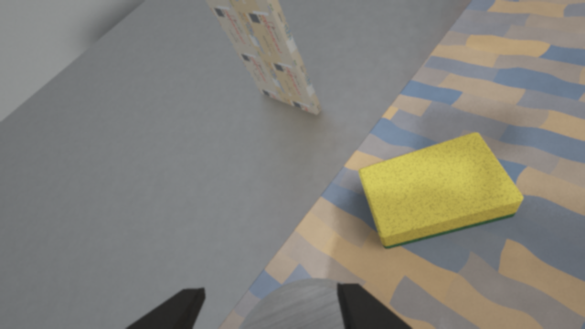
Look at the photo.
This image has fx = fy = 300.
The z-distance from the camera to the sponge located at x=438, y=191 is 0.20 m.
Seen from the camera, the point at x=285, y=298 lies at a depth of 0.12 m.
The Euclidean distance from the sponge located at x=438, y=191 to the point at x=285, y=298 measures 0.14 m.
